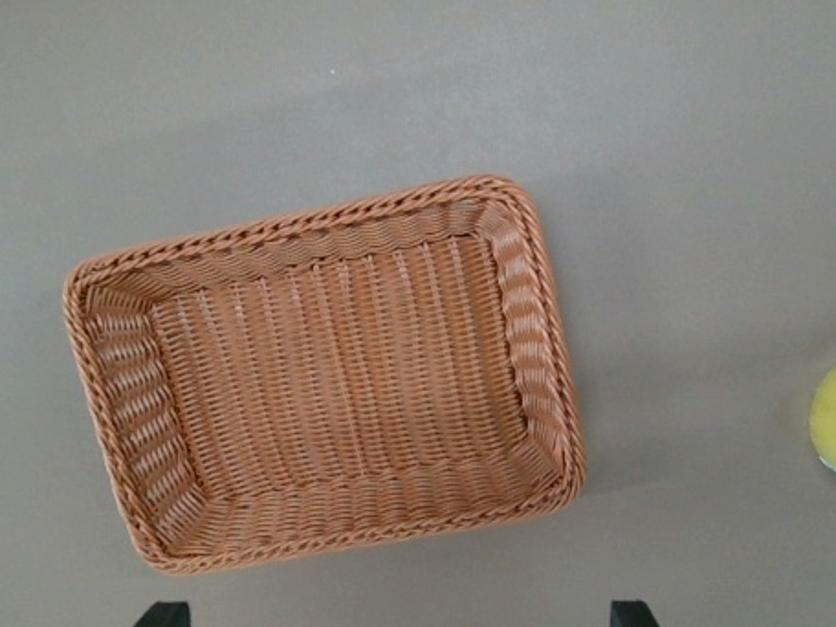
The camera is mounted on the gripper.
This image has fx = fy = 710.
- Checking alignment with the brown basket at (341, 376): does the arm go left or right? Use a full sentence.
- Relative to the gripper, the brown basket at (341, 376) is on the left.
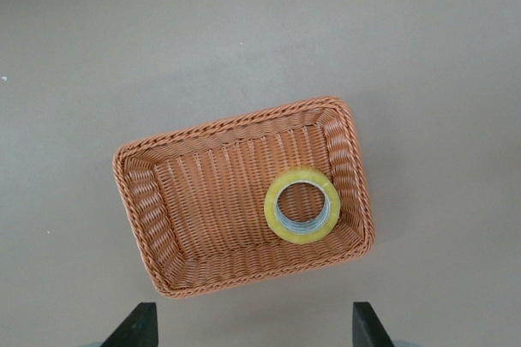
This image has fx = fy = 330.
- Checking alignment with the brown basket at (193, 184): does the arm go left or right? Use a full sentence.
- Relative to the gripper, the brown basket at (193, 184) is on the left.
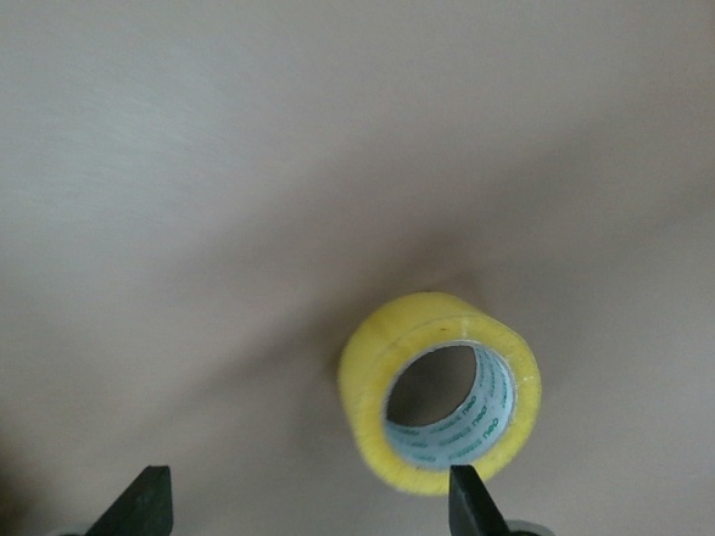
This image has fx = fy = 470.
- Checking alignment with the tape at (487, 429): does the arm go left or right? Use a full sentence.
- Relative to the gripper, the tape at (487, 429) is on the right.
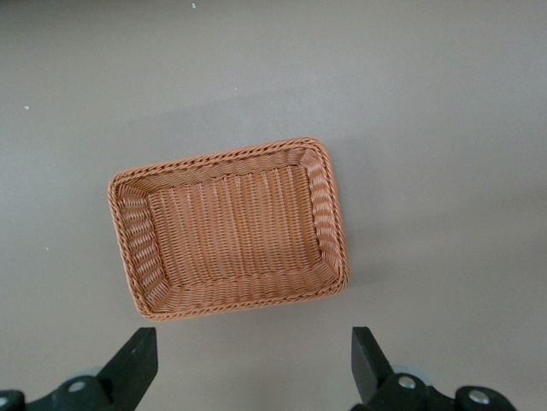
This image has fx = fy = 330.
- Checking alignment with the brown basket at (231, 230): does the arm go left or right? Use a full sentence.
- Relative to the gripper, the brown basket at (231, 230) is on the left.
